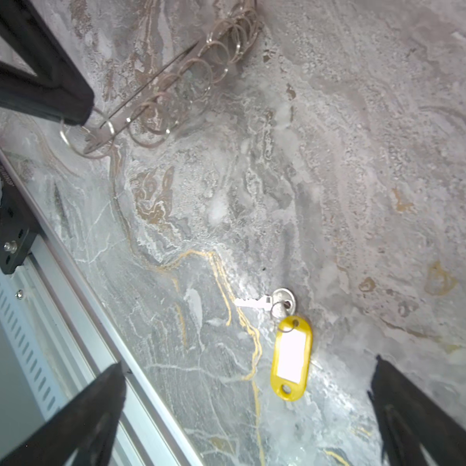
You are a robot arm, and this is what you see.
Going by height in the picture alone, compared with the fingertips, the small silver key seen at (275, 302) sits higher.
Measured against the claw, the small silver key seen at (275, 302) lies right.
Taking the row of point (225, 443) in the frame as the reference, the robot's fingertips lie above it.
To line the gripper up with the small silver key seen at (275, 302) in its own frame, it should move 2.0 centimeters to the right and 3.1 centimeters down.
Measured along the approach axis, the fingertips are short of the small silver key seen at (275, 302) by 7.1 centimeters.
